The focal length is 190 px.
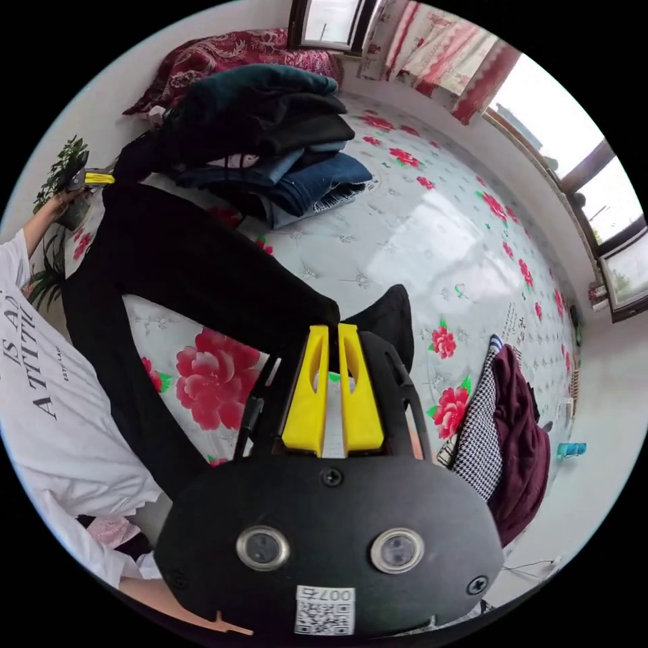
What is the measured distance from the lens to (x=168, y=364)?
334mm

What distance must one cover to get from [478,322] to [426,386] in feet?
0.931

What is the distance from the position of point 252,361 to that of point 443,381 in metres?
0.457

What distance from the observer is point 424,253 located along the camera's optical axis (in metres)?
0.480

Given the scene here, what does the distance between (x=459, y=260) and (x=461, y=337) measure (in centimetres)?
25.8

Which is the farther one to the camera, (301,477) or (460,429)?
(460,429)

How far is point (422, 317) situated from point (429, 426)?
0.891ft

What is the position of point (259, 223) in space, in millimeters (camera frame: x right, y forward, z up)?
(-173, 429, 276)

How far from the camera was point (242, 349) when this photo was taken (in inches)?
14.42

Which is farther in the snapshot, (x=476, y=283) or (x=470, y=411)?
(x=476, y=283)

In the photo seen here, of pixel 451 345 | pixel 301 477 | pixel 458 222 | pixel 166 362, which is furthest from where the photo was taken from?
pixel 458 222

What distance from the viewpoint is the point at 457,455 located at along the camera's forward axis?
13.45 inches

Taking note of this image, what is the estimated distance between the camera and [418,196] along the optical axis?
0.534m

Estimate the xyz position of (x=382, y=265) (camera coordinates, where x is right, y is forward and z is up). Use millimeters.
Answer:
(143, 449, 163)

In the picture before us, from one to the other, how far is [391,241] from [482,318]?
1.240ft

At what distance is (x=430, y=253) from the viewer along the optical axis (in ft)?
1.587

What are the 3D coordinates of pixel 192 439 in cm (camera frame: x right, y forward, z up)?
(-29.1, 31.0, -23.7)

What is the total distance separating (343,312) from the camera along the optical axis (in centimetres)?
41.1

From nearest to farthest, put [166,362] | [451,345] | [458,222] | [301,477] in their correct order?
[301,477], [166,362], [451,345], [458,222]

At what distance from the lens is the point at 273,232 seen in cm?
42.9

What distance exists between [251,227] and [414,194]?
22.43 inches

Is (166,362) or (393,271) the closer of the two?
(166,362)

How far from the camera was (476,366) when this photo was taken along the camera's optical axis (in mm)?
440
